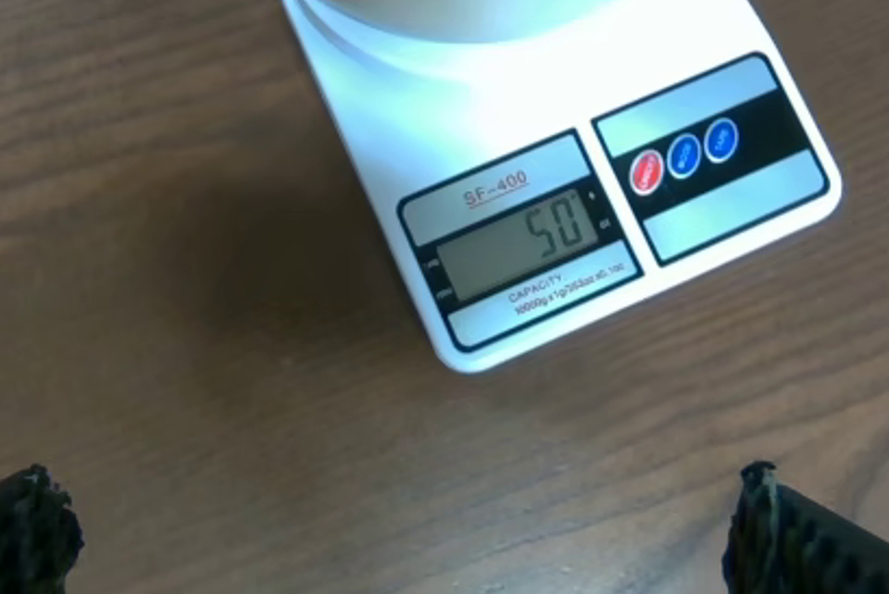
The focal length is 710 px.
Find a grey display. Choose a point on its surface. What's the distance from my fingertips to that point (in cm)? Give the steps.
Where the fingertips would meet: at (397, 523), depth ≈ 9.5 cm
Grey display: at (546, 229), depth ≈ 23.5 cm
Forward = object depth − fingertip depth = 23.5 − 9.5 = 14.0 cm
Right of the fingertips ≈ 4.8 cm
Down from the fingertips ≈ -4.8 cm
Straight-line distance = √(forward² + right² + down²) = √(14.0² + 4.8² + (-4.8)²) = 15.6 cm
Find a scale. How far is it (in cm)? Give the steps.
Position in the image: (590, 155)
Opposite edges: (359, 173), (747, 2)
Span in pixels = √((747 − 359)² + (173 − 2)²) = 424 px
True span ≈ 15.0 cm
Distance = focal length × true span ÷ span in pixels = 710 × 15.0 ÷ 424 = 25.1 cm
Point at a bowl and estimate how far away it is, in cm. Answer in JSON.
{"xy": [431, 1], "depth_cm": 17.7}
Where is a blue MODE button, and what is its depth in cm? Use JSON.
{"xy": [720, 140], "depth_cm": 24.0}
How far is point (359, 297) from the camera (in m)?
0.25
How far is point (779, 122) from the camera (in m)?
0.24
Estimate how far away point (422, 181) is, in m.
0.24
